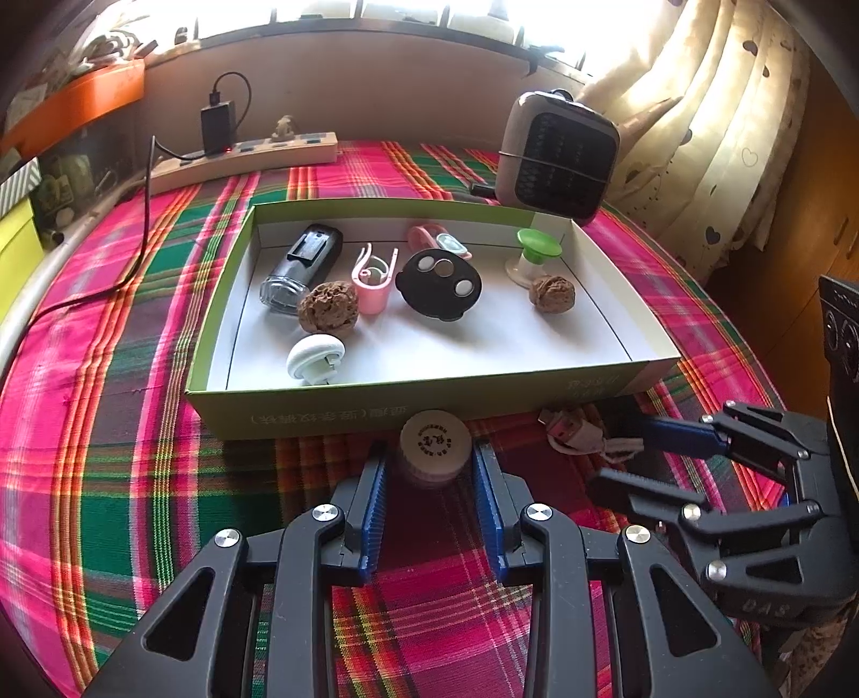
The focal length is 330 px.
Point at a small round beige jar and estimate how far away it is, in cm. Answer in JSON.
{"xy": [435, 442], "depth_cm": 11.6}
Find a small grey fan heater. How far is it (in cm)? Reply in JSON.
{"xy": [558, 156], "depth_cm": 24.5}
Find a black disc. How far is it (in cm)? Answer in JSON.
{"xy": [439, 284], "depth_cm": 17.3}
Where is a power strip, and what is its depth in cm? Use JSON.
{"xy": [247, 159], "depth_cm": 28.6}
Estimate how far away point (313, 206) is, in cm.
18.6
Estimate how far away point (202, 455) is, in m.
0.112
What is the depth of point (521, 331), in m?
0.188
